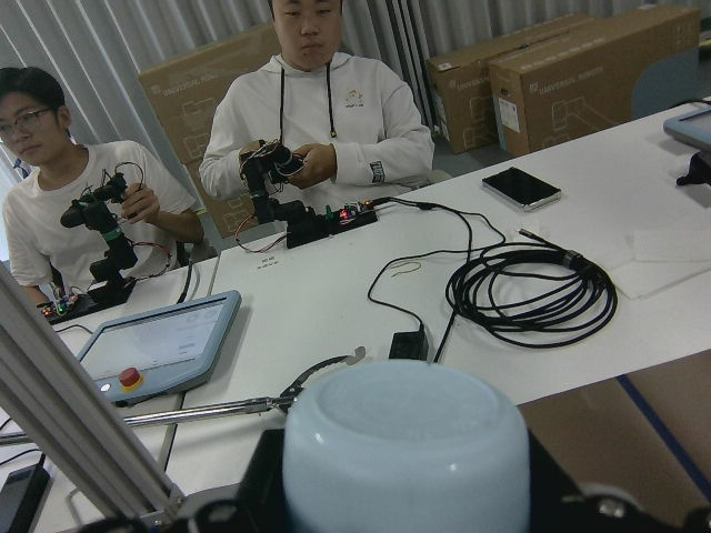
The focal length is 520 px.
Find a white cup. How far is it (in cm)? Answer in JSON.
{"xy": [413, 446], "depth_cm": 10.3}
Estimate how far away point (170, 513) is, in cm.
49.7
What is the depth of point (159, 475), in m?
0.494
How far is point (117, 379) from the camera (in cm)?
80.4
